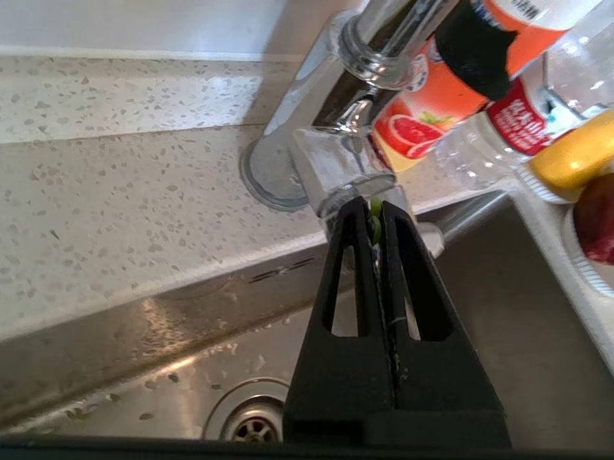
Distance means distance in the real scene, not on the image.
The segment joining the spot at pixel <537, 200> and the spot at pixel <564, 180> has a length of 3.2 cm.
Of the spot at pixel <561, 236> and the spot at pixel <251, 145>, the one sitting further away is the spot at pixel <561, 236>.
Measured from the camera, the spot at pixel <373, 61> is 16.9 cm away.
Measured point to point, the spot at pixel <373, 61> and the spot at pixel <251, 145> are 10.2 cm apart.
